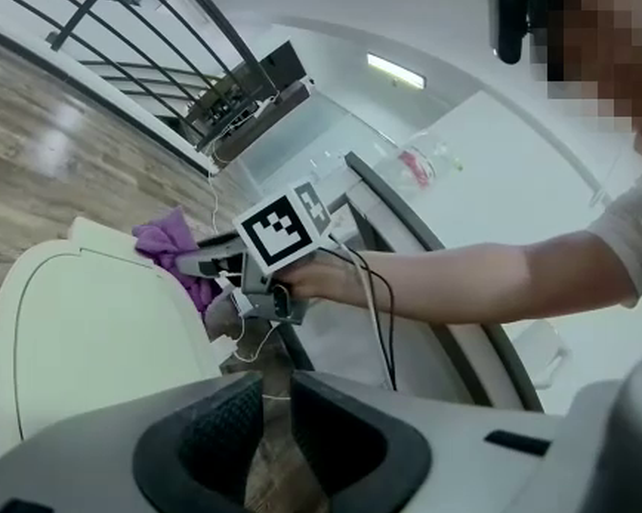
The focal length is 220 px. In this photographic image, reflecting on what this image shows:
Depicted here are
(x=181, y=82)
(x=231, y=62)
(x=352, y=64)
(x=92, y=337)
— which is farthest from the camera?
(x=352, y=64)

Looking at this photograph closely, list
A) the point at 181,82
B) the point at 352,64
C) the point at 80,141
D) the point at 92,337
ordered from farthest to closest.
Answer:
the point at 352,64 > the point at 181,82 > the point at 80,141 > the point at 92,337

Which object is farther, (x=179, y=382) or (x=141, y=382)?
(x=179, y=382)

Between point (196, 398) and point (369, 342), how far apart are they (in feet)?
3.829

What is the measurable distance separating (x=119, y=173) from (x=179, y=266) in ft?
3.344

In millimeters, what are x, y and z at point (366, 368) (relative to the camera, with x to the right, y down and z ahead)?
(246, 572, 1091)

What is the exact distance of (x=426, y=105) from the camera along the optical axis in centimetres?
295.5

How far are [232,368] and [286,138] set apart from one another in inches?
178.01

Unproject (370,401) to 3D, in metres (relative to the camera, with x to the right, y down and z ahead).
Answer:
(0.020, 0.053, 0.075)

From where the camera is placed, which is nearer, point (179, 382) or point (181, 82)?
point (179, 382)

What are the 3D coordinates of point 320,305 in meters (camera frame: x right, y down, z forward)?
(0.000, 0.274, 1.249)

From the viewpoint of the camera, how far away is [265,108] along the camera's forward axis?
72.32 inches

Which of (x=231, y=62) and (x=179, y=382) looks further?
(x=231, y=62)

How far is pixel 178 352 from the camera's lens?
181mm

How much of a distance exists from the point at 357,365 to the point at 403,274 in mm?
1025

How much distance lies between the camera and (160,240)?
0.239 m

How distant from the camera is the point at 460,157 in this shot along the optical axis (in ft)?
3.843

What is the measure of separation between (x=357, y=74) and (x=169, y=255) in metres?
4.818

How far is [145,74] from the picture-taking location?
178.5 cm

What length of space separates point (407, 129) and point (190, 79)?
10.957 feet

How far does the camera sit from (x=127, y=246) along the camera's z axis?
0.666 ft

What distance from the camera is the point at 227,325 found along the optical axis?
0.902 metres

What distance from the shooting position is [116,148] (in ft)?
2.758
